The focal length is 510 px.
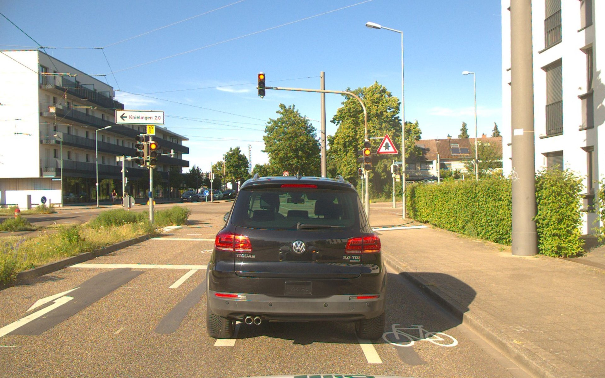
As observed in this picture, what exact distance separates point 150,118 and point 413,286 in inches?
546

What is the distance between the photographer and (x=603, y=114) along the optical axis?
14.3 meters

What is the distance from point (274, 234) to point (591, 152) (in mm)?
13941

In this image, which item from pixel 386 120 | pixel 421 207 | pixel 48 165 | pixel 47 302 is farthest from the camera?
pixel 48 165

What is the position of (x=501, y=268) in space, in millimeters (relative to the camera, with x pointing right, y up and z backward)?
(3480, -1405, -9107)

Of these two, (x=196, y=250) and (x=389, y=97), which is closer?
(x=196, y=250)

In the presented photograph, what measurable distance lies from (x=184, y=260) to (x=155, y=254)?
51.5 inches

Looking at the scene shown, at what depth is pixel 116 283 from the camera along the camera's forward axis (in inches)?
325

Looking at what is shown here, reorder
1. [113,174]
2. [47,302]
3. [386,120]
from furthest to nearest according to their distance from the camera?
[113,174] → [386,120] → [47,302]

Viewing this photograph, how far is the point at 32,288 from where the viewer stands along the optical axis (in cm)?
786

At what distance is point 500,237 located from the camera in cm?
1336

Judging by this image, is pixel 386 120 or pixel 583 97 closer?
pixel 583 97

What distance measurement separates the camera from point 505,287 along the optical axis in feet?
24.4

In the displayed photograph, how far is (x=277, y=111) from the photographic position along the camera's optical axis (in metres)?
70.0

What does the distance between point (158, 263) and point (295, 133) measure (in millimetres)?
56320

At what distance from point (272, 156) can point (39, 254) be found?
5700cm

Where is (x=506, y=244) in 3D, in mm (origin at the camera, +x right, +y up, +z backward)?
(4941, -1386, -12657)

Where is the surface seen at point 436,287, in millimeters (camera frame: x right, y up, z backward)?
(1955, -1456, -7686)

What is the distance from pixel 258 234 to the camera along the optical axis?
463 cm

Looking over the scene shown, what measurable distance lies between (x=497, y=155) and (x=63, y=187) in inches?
1966

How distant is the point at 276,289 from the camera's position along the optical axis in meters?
4.84

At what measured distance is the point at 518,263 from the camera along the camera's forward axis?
9594mm

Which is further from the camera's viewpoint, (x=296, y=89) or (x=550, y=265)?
(x=296, y=89)
